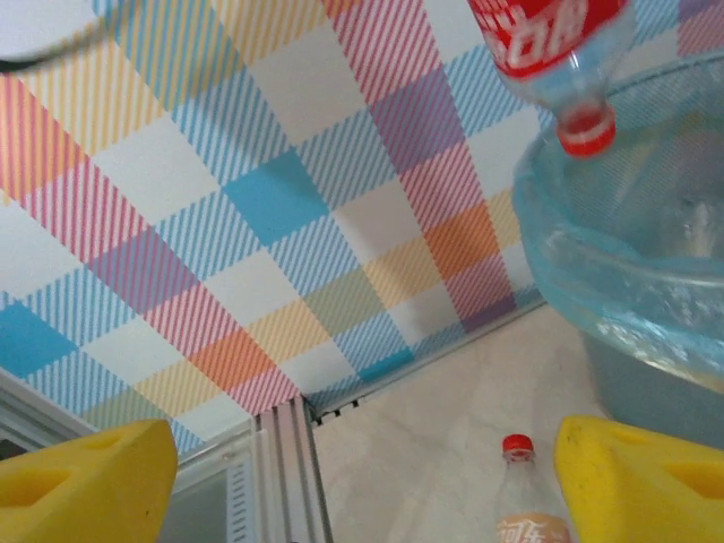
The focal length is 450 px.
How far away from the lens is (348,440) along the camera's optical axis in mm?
580

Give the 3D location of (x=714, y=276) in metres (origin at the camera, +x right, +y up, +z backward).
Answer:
(0.179, -0.002, -0.221)

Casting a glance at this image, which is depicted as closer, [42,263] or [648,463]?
[648,463]

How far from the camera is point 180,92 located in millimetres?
407

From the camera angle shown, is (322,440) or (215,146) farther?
(322,440)

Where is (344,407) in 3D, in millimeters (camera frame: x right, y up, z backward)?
(-18, -194, -639)

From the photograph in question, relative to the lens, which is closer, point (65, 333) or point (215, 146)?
point (215, 146)

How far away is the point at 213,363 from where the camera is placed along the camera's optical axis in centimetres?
59.9

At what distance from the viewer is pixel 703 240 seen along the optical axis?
40.5 centimetres

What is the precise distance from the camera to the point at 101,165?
42.7 centimetres

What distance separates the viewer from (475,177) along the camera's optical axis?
1.742 ft

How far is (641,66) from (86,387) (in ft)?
2.56

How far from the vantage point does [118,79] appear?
391mm

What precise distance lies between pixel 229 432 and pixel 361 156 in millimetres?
461

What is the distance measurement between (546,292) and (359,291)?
31.1 centimetres

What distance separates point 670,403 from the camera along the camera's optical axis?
0.35m

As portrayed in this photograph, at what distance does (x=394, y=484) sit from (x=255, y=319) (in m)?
0.26
